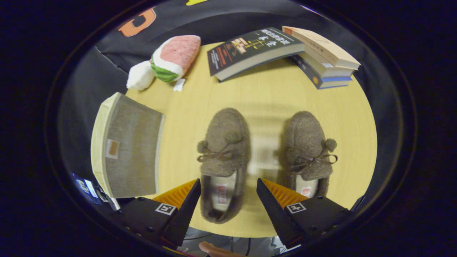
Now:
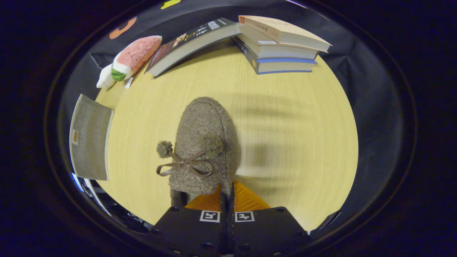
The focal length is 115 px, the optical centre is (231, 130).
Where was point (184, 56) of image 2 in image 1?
[255, 64]
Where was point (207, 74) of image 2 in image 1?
[280, 85]
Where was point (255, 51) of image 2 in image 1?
[318, 70]
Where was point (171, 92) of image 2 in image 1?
[252, 99]
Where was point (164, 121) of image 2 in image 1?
[255, 128]
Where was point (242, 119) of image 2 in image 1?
hidden
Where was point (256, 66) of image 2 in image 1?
[318, 82]
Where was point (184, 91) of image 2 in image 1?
[266, 100]
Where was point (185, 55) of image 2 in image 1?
[257, 63]
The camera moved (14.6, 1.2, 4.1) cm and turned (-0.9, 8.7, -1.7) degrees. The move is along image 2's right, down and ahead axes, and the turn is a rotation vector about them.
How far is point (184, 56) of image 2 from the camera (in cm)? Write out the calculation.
Match in image 1: (255, 64)
Lens distortion: too large to triangulate
Depth ~ 20.3 cm
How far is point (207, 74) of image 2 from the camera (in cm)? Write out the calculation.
Match in image 1: (280, 85)
Lens distortion: too large to triangulate
Depth ~ 22.8 cm
